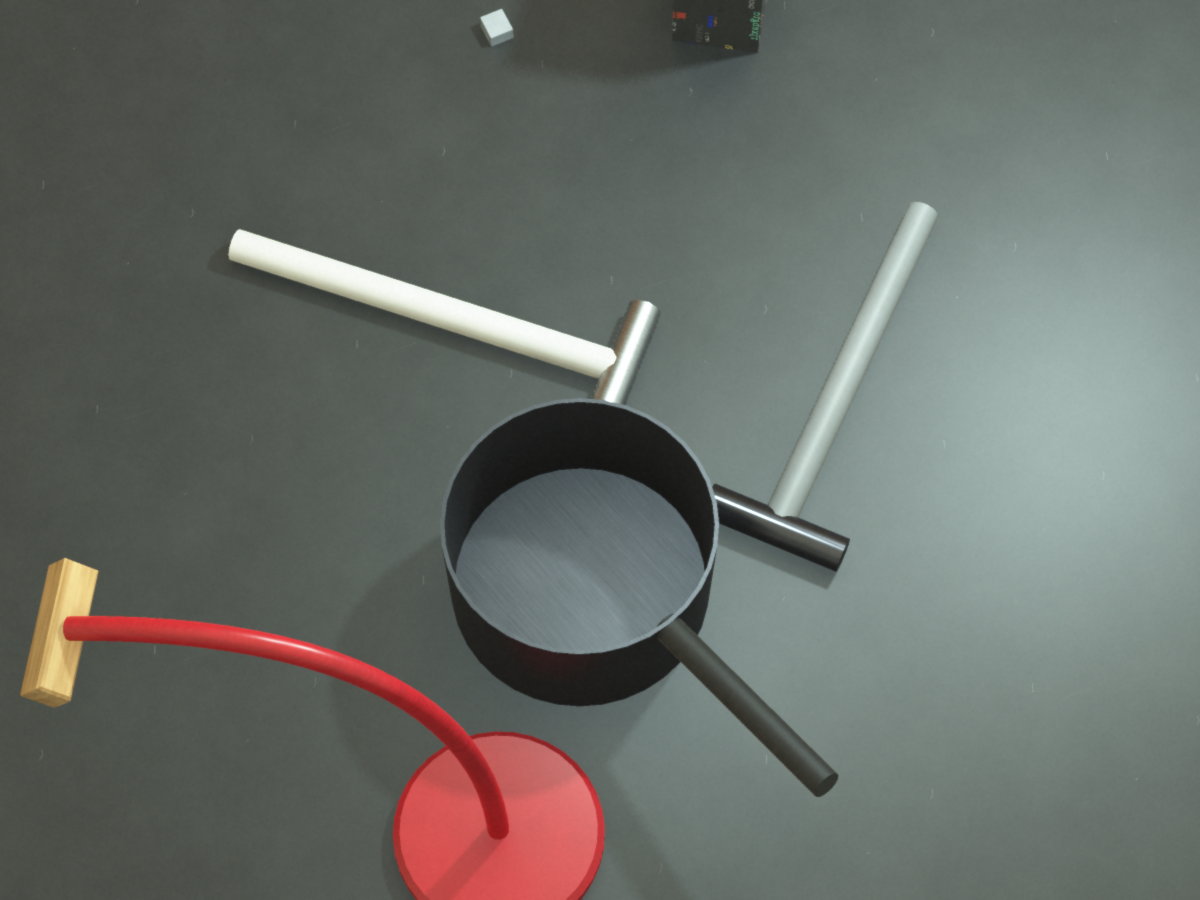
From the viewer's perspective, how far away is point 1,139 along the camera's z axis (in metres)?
2.515

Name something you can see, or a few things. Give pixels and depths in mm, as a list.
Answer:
- pot (594, 564): 2356 mm
- block (496, 27): 2544 mm

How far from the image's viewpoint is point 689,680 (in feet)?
7.617

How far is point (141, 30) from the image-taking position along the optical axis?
2.558 meters

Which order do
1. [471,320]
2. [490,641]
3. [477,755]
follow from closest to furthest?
1. [477,755]
2. [490,641]
3. [471,320]

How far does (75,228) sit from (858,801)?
0.767 metres

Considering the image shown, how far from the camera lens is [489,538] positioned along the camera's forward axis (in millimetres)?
2365

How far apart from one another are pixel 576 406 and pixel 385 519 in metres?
0.186

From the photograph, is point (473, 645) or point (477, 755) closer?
point (477, 755)

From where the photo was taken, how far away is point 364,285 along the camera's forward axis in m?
2.432

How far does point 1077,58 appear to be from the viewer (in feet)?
8.360

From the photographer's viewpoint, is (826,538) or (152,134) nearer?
(826,538)

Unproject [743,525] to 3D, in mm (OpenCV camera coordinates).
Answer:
(108, 57, 2352)

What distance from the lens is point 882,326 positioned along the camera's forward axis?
2.422 meters

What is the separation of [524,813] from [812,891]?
0.703ft

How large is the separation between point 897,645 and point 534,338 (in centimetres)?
36.5

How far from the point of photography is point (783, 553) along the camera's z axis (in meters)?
2.364

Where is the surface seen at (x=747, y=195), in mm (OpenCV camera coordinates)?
(117, -202, 2494)
